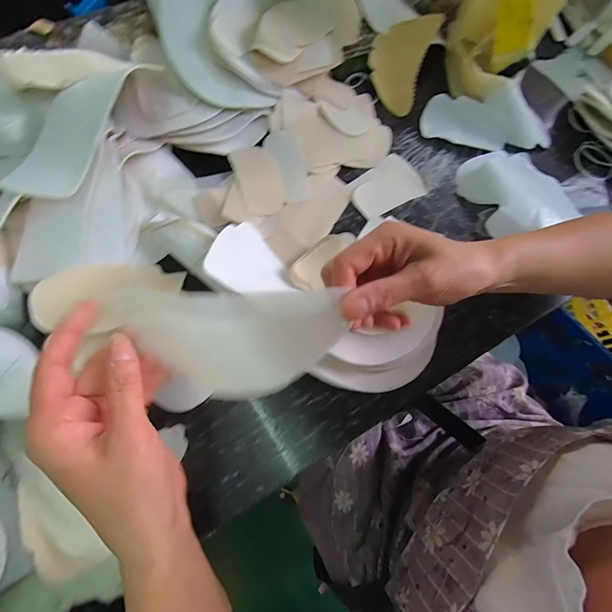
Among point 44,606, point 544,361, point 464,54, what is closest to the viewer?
point 44,606

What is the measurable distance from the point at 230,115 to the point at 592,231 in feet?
1.236

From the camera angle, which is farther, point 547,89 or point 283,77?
point 547,89

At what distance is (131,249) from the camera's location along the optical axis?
0.329 metres

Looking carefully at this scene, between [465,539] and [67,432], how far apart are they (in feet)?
0.885

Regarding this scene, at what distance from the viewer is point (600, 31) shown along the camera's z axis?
1.723 ft

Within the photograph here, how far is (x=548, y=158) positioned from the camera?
0.424 meters

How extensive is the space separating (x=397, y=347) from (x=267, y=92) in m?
0.328

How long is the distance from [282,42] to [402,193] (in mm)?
227

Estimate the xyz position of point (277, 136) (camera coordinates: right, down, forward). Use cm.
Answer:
(-3.4, -20.2, 37.5)

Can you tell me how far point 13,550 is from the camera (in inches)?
10.02

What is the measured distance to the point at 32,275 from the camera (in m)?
0.302

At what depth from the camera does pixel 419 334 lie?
311 mm

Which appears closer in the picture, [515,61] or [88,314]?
[88,314]

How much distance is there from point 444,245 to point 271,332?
12.7cm

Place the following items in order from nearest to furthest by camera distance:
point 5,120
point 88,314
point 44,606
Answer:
point 88,314 → point 44,606 → point 5,120

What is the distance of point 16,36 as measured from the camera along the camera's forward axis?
1.090ft

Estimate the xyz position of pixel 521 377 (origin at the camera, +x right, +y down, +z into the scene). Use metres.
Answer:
(0.335, 0.110, 0.487)

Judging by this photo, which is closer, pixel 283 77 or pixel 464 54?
pixel 283 77

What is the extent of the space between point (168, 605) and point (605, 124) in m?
0.671

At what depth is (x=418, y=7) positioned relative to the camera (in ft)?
1.600

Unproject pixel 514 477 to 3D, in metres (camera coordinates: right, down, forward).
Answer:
(0.151, 0.124, 0.226)

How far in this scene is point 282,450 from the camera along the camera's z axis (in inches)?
11.70
